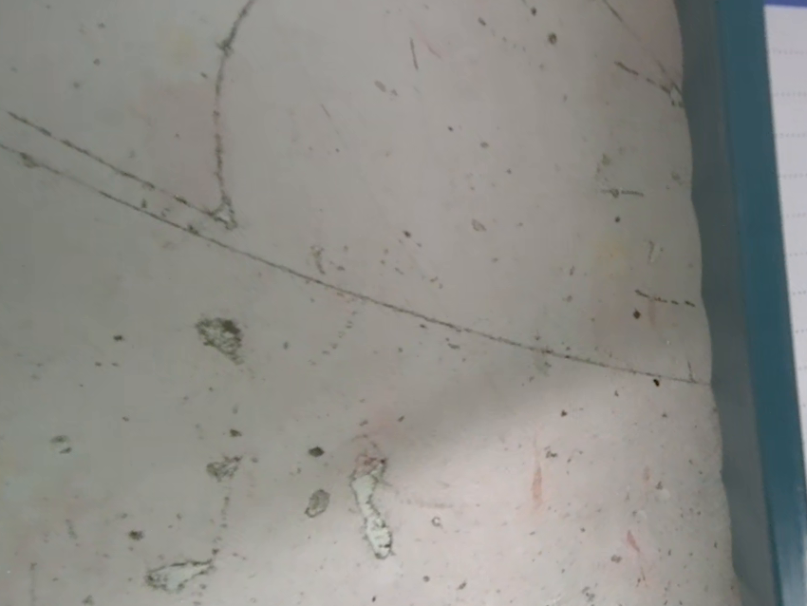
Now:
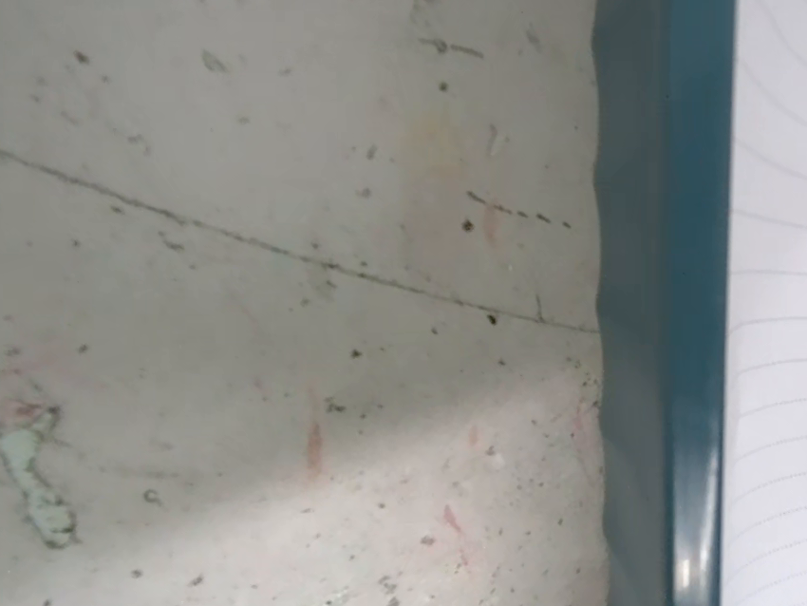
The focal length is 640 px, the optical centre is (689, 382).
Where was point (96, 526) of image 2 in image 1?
[403, 543]
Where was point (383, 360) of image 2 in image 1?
[582, 417]
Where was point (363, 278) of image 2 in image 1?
[568, 359]
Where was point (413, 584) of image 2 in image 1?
[606, 594]
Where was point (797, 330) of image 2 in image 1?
out of view
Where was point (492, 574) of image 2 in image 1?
[664, 588]
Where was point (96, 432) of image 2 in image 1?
[406, 476]
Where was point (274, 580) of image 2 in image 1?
[511, 587]
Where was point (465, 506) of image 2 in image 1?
[642, 530]
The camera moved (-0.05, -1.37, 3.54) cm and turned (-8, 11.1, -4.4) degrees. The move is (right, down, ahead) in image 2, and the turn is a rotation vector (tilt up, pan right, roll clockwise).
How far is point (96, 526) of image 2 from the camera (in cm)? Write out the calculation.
In image 1: (403, 543)
Lens distortion: small, but non-square pixels can throw off triangulation
Depth ≈ 10.8 cm
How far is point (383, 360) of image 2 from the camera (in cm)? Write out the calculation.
In image 1: (582, 417)
Lens distortion: small
With the camera's turn undone = (582, 417) rotated by (8, -11.1, 4.4) degrees = (449, 313)
Disparity in x = 449 − 383 = 66 px
Pixels from centre = 449 − 689 = -240 px
Depth = (focal length × move right − pixels from centre × move ahead) / disparity = (640 × (-0.05) − (-240) × 3.54) / 66 = (-32 − (-849.6)) / 66 = 817.6 / 66 = 12.4 cm
